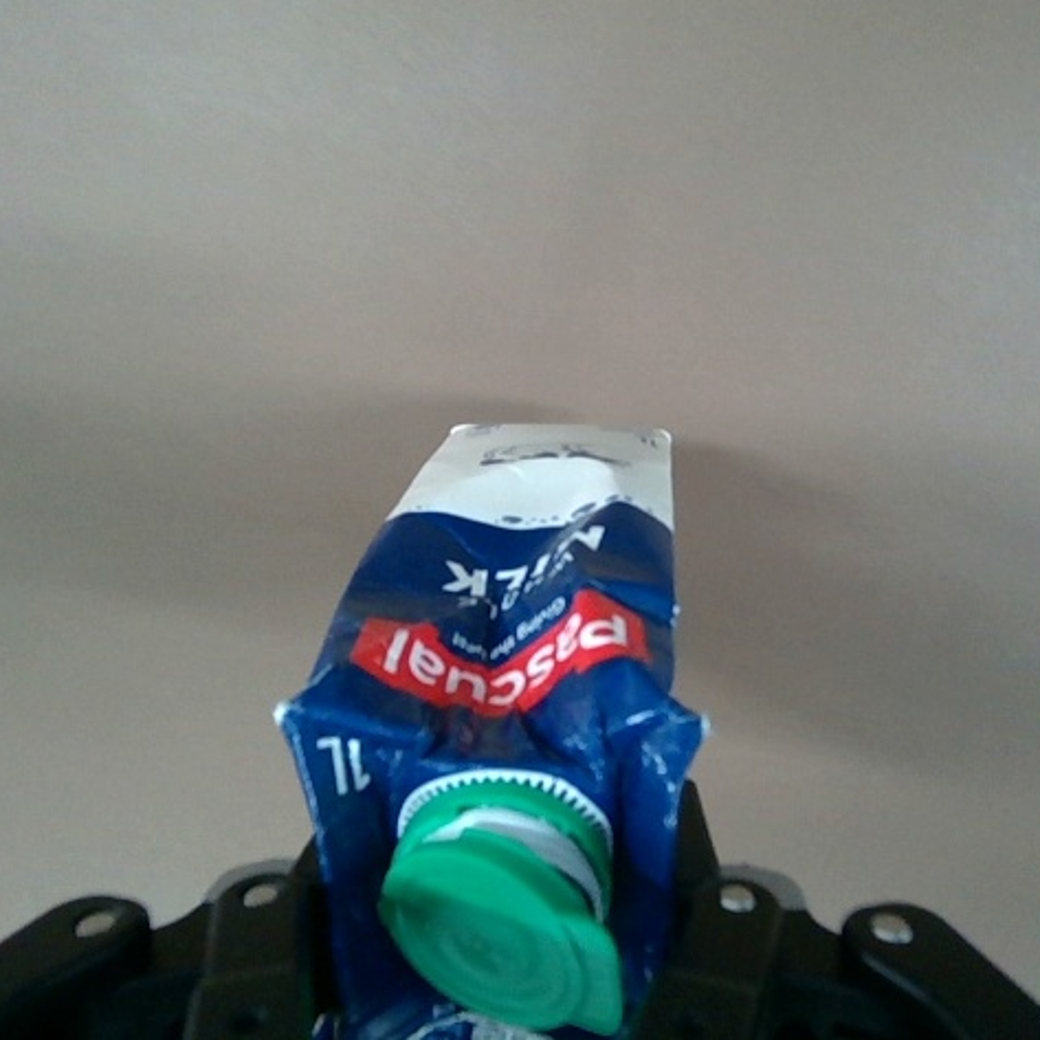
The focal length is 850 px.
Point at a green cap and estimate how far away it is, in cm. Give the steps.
Location: (498, 887)
Edge pixels: (381, 901), (607, 901)
Span in pixels = 607 - 381 = 226 px
Actual span ≈ 3.1 cm
Distance from the camera = focal length · actual span / span in pixels = 850 · 3.1 / 226 = 11.7 cm
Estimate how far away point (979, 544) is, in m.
0.363
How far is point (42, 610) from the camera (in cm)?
40.1
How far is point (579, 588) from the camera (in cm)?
14.9
